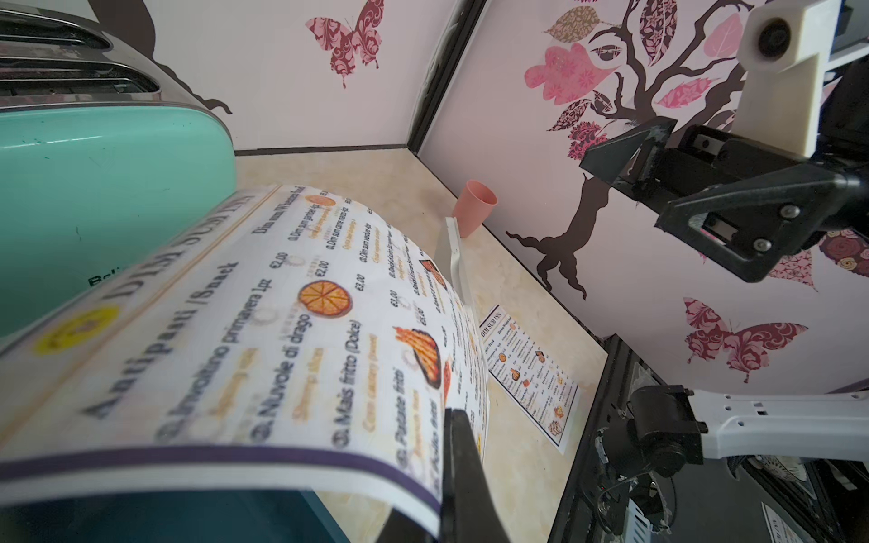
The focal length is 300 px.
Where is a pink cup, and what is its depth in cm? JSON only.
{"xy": [475, 206], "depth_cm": 62.3}
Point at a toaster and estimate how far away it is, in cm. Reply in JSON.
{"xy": [119, 157], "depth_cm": 23.2}
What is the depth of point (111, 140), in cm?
22.4
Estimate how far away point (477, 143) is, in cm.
81.2
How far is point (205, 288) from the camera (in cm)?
7.0
